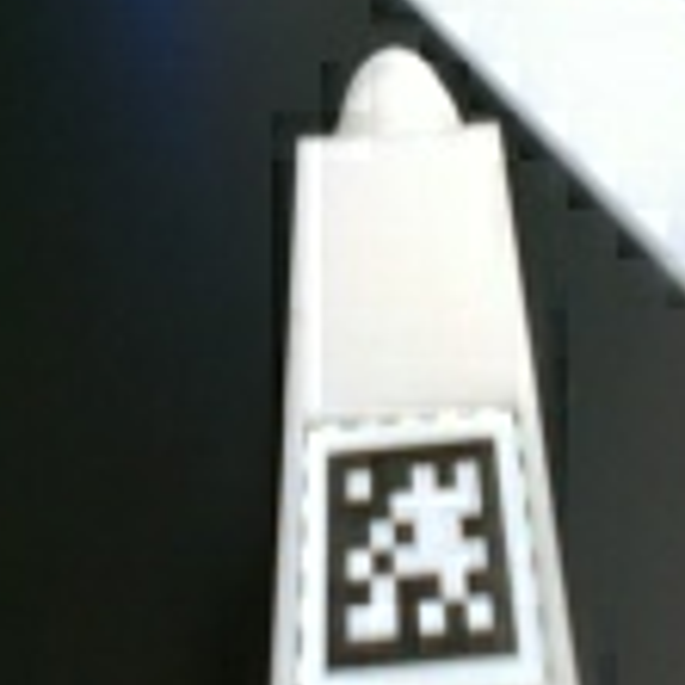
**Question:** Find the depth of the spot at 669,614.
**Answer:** 141 mm.

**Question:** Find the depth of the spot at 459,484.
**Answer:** 110 mm.

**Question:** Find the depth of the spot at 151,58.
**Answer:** 237 mm.

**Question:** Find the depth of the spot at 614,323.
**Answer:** 175 mm.

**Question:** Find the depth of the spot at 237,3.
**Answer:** 247 mm.

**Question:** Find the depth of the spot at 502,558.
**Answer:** 103 mm.

